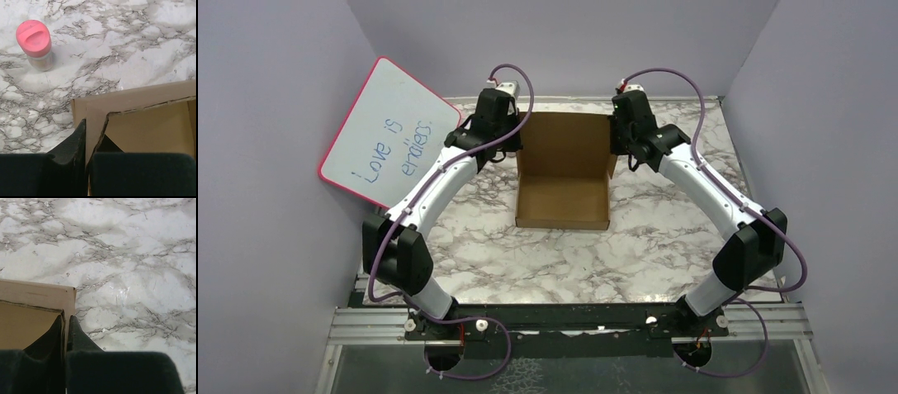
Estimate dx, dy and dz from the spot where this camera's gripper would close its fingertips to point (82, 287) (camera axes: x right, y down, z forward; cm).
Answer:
(-0.7, -3.7, 21.0)

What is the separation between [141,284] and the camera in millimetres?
372

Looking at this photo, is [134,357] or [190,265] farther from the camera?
[190,265]

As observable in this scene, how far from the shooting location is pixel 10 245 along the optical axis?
34.0 cm

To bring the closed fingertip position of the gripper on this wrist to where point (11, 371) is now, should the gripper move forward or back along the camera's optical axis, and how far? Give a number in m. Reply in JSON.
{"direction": "back", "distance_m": 0.118}

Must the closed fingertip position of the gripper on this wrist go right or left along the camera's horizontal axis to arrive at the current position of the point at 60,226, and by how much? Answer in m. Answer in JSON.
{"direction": "left", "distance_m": 0.050}

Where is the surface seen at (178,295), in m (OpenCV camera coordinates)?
(0.162, -0.001, 0.381)

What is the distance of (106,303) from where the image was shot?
14.29 inches

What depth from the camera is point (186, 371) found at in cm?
38.2

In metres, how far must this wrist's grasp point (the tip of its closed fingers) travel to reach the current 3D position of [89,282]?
0.217

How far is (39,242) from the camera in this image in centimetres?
34.7

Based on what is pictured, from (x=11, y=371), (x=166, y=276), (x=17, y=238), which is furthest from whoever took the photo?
(x=166, y=276)

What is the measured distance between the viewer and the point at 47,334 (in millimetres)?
95

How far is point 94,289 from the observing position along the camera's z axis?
1.182 feet

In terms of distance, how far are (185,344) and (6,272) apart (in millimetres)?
393

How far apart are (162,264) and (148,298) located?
0.075 m

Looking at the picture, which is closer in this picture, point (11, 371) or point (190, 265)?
point (11, 371)

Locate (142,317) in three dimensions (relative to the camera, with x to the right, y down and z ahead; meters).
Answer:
(0.088, 0.042, 0.372)

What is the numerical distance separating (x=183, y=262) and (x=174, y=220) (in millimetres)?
88

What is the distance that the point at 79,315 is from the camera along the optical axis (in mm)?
356

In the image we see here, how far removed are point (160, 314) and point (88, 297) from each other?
0.149 metres

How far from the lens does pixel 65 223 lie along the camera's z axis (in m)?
0.354

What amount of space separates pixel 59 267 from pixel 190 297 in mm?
272

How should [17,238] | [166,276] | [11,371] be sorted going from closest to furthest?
[11,371], [17,238], [166,276]

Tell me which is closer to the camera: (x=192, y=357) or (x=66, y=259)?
(x=66, y=259)

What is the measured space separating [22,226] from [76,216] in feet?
0.365

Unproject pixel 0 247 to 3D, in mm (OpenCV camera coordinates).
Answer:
(-199, -100, 337)
